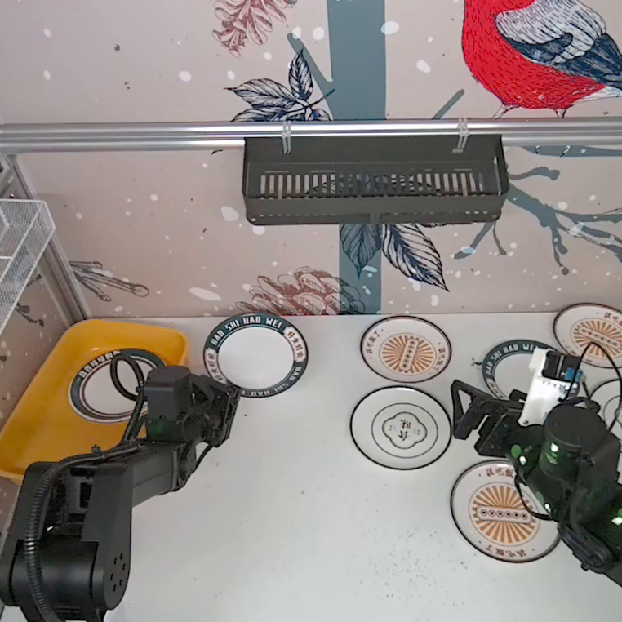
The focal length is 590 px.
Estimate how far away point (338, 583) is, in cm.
88.4
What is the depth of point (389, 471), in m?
0.990
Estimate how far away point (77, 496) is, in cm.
55.6
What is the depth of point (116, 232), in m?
1.098
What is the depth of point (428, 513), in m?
0.949
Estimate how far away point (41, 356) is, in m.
1.097
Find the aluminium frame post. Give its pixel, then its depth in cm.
(27, 187), 101.2 cm
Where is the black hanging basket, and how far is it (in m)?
(327, 185), 1.072 m
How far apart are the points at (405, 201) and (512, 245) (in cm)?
24.0
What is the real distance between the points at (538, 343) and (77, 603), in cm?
95.2
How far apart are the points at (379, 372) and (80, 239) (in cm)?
61.6
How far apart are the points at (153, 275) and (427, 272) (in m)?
0.548
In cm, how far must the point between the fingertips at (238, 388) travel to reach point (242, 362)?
5.9
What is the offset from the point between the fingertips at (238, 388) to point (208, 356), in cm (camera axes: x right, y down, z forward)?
-5.5, -5.5, 2.2
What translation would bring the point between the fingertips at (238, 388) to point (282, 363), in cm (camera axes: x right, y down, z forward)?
7.0, -4.3, 3.6
